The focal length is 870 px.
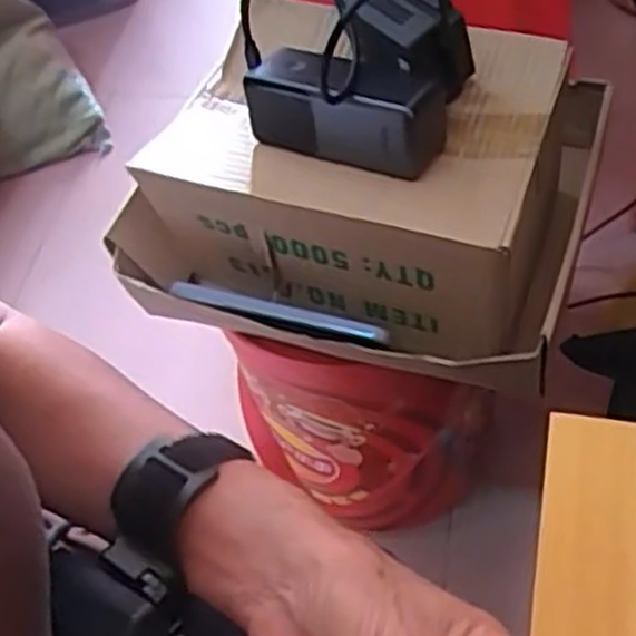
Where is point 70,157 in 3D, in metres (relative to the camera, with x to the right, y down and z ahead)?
(-0.338, -0.224, 1.252)

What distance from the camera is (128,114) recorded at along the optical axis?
4.546ft

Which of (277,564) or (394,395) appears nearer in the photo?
(277,564)

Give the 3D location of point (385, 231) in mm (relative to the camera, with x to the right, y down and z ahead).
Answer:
(42, -53, 529)

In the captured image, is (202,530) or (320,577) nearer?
(320,577)

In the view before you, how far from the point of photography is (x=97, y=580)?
1.125ft

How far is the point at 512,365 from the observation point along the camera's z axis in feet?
1.86

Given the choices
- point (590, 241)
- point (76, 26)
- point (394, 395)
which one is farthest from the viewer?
point (76, 26)

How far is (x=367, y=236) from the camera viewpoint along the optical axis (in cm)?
54.2

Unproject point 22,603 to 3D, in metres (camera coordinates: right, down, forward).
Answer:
(-0.095, 0.093, 0.305)

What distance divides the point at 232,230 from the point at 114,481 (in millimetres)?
270

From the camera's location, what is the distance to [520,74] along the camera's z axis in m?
0.58

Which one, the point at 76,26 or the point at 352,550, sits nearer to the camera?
the point at 352,550

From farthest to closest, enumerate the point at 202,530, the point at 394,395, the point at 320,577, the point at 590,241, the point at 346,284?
the point at 590,241 > the point at 394,395 > the point at 346,284 > the point at 202,530 > the point at 320,577

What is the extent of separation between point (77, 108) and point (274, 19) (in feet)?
2.08

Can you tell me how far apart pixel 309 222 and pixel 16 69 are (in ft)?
2.71

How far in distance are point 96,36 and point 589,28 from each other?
805 millimetres

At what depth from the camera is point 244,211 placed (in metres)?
0.57

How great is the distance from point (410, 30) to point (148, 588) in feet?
1.18

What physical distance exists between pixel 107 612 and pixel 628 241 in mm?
924

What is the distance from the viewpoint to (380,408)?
0.72 metres

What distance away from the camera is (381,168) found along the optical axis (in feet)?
1.83

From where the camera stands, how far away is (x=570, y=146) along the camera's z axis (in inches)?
29.19
